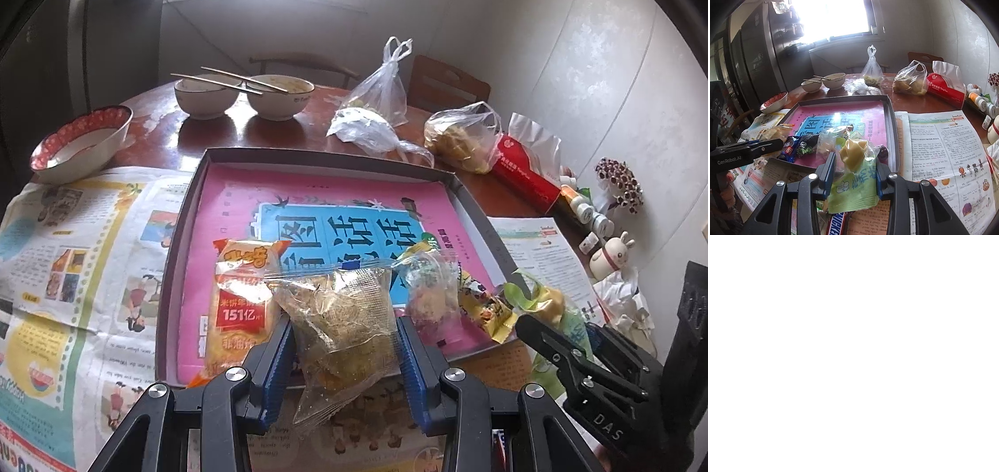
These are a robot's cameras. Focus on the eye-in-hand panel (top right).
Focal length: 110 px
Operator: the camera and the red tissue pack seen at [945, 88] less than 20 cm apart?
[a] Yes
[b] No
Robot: [b] No
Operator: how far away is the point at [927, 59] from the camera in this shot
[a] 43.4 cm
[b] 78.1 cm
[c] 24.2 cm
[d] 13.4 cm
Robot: [b] 78.1 cm
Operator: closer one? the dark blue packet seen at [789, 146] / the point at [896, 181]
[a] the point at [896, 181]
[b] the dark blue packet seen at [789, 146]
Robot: [a] the point at [896, 181]
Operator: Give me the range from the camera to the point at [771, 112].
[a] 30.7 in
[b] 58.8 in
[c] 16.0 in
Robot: [c] 16.0 in
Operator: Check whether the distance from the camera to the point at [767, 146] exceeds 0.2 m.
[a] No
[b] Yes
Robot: [a] No
